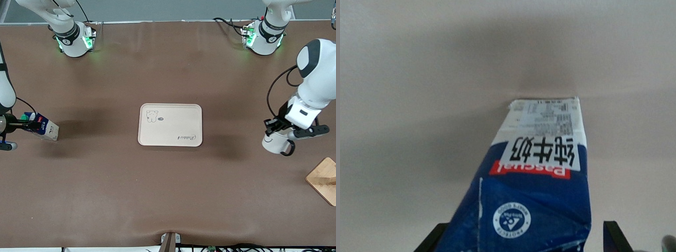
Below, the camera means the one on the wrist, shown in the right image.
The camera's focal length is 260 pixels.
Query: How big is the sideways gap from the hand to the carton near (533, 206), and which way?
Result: right 0.005 metres
